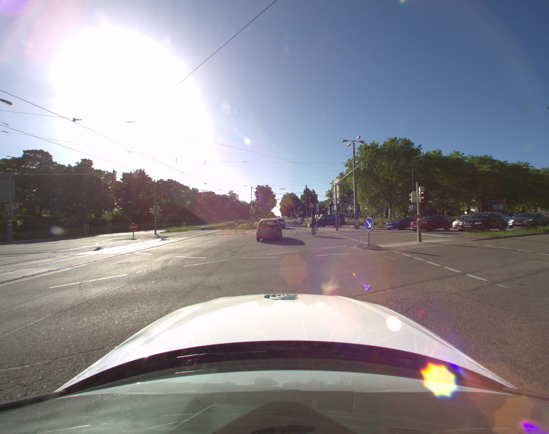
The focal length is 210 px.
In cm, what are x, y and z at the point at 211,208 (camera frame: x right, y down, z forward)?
(-2539, -265, 7804)

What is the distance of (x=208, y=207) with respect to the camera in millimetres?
78446

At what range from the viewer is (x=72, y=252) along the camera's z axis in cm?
1019

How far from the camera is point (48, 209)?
34.4 m

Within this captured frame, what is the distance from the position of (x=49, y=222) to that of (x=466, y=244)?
59.0 m

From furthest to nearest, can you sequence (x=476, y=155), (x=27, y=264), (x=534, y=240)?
(x=476, y=155) > (x=534, y=240) > (x=27, y=264)

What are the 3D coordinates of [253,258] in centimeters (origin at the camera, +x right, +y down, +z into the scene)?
(-92, 154, 761)

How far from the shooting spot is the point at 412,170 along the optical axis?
129 feet

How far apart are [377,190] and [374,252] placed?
121ft

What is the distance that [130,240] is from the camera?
50.3 feet

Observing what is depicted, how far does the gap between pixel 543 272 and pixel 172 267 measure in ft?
33.0

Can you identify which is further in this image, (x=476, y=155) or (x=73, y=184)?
(x=476, y=155)

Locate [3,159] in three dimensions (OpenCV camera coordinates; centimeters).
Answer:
(-4109, -836, 3071)

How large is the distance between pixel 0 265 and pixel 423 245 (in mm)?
16998

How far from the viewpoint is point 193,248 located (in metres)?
10.5

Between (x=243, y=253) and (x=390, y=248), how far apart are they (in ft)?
21.3

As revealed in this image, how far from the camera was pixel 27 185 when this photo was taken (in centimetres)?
3102

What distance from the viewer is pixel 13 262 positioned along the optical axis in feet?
26.1

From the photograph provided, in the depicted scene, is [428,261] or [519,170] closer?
[428,261]

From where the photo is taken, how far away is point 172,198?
5181cm

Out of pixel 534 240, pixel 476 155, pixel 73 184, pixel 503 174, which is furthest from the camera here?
pixel 476 155

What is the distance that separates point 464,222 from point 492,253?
12694 millimetres

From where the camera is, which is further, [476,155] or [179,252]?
[476,155]
